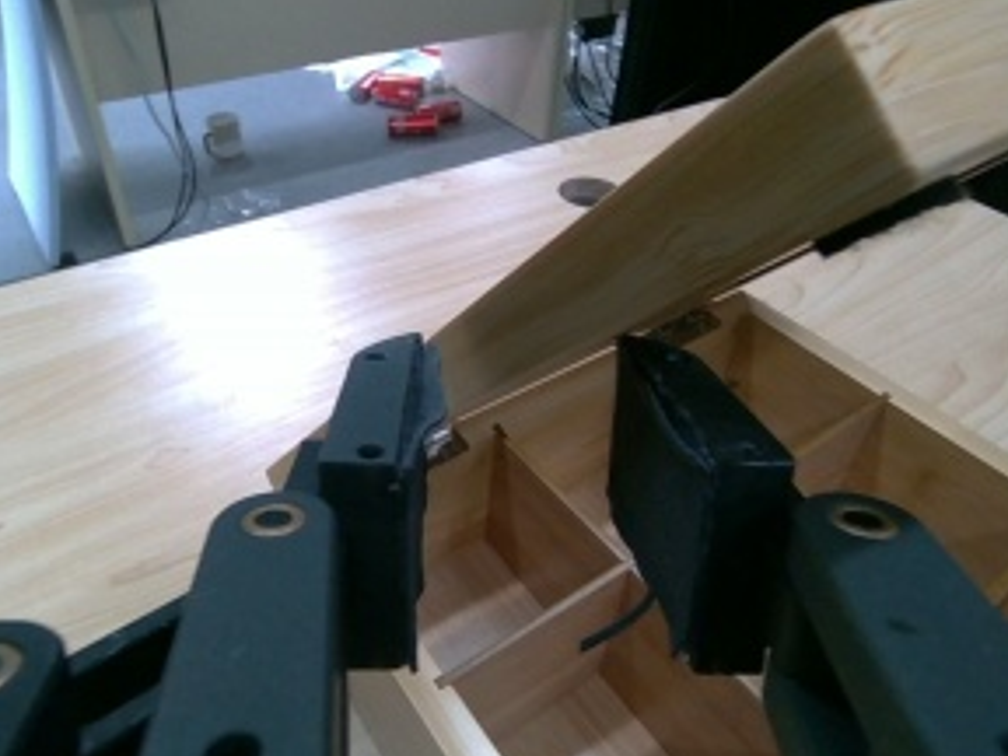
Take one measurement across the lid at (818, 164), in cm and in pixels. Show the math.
Physical span ≈ 1.4 cm
Opposite edges: (770, 67), (846, 221)
Span in pixels = √((846 - 770)² + (221 - 67)²) = 172 px
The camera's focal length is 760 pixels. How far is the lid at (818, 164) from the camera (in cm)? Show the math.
Distance = focal length · physical span / span in pixels = 760 · 1.4 / 172 = 6.2 cm
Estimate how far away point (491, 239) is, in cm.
52.2
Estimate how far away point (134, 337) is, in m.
0.430
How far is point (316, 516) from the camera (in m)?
0.070
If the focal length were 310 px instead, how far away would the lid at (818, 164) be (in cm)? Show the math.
Distance = focal length · physical span / span in pixels = 310 · 1.4 / 172 = 2.5 cm
